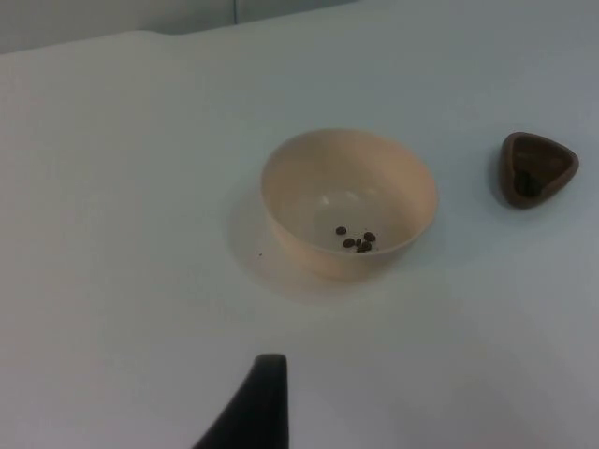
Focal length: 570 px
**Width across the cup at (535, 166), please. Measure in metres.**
0.065

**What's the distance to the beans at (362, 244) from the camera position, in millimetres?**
509

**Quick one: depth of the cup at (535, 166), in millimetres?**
589

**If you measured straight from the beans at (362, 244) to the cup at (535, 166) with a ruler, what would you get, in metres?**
0.215

